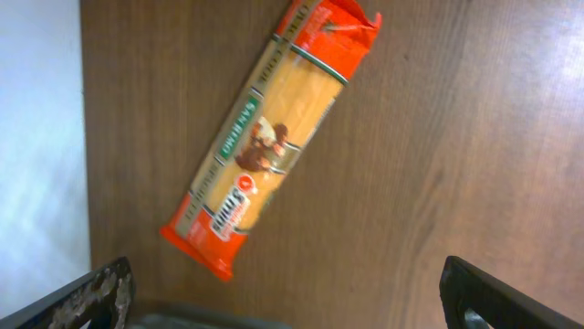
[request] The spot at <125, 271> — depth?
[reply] 8.2 cm
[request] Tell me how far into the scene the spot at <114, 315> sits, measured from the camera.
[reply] 8.2 cm
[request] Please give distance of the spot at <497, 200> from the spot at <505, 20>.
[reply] 15.9 cm
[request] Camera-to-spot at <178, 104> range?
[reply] 33.7 cm
